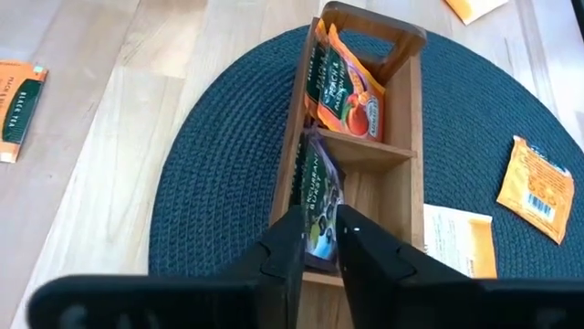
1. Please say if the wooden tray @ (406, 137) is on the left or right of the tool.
right
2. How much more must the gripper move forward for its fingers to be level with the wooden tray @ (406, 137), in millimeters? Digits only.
89
